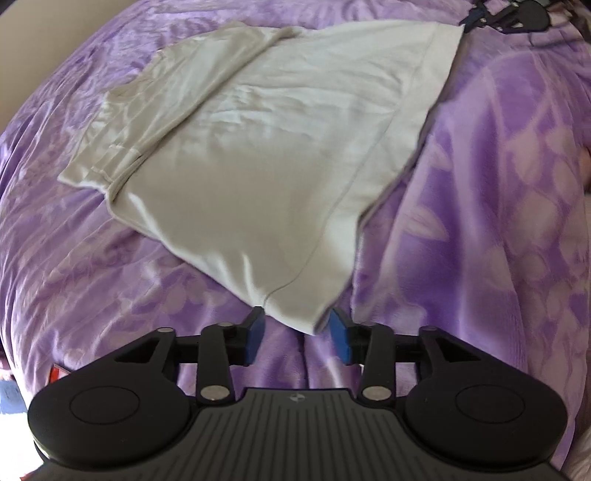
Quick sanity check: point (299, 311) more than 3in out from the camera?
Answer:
Yes
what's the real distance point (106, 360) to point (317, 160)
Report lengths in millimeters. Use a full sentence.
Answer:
Measured in 3D, the distance from point (106, 360) to point (317, 160) is 274mm.
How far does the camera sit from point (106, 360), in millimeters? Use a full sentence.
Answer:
Along the camera's viewing axis, point (106, 360) is 63mm out.
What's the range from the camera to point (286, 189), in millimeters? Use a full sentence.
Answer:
The distance from the camera to point (286, 189) is 285mm.
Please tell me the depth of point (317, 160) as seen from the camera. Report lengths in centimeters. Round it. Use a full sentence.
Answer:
The estimated depth of point (317, 160) from the camera is 29cm.
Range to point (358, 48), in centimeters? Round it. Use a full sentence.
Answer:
The z-distance from the camera to point (358, 48) is 34cm.
